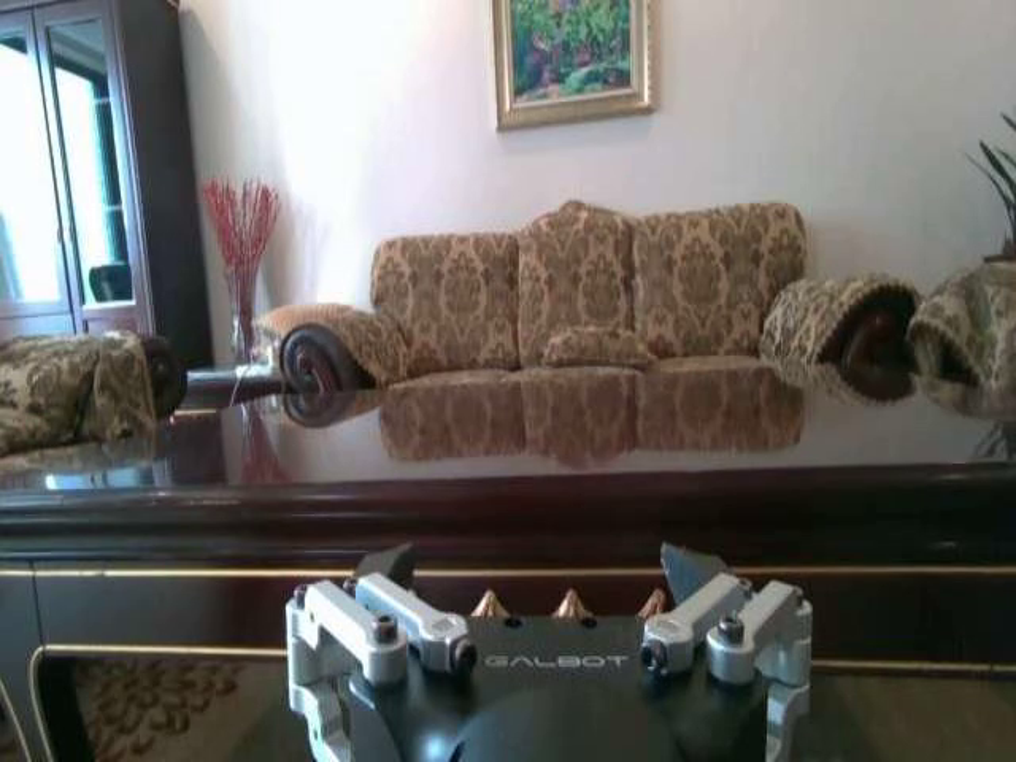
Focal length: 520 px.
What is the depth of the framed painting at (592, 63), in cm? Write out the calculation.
Real size ~ 78.9 cm
Edges: (495, 65), (651, 62)
Size in pixels = sqrt((651 - 495)**2 + (65 - 62)**2) = 156 px
Depth = focal length * real size / size in pixels = 520 * 78.9 / 156 = 263.0 cm
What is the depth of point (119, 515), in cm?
74.2
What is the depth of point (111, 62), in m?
2.556
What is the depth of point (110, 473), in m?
0.823
